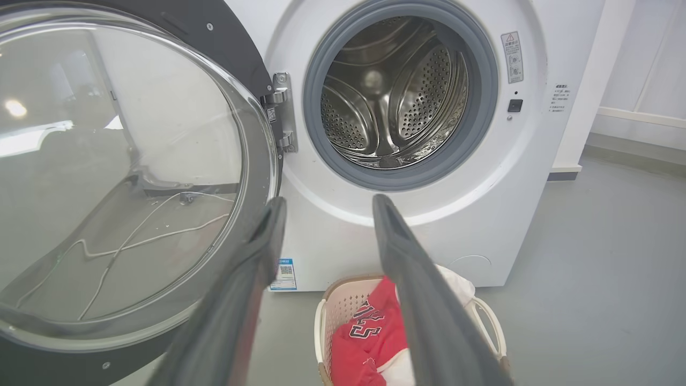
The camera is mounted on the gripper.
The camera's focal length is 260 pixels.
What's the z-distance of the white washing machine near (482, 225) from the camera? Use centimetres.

56.8 cm.

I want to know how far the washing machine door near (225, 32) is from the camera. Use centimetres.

31.7 cm.

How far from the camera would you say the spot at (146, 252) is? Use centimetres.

29.6 cm.

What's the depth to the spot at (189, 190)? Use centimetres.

31.9 cm.

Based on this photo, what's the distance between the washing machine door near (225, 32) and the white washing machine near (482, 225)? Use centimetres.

58.3 cm.

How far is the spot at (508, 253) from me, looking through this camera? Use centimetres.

61.0 cm.

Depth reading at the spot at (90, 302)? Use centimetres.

25.2 cm.

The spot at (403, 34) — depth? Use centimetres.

71.3 cm.

